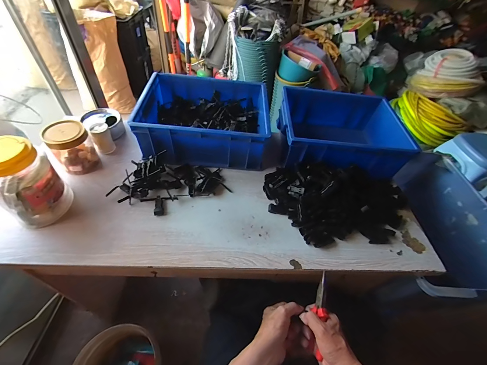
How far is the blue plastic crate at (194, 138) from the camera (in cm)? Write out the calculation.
Opposite edges: (128, 120), (271, 136)
Actual span ≈ 42.0 cm
Span in pixels = √((271 - 128)² + (136 - 120)²) = 144 px
Focal length ≈ 230 px
Distance = focal length · actual span / span in pixels = 230 · 42.0 / 144 = 67.1 cm
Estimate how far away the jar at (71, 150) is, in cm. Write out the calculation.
Opposite edges: (55, 122), (90, 172)
Actual span ≈ 15.0 cm
Span in pixels = √((90 - 55)² + (172 - 122)²) = 61 px
Distance = focal length · actual span / span in pixels = 230 · 15.0 / 61 = 56.6 cm
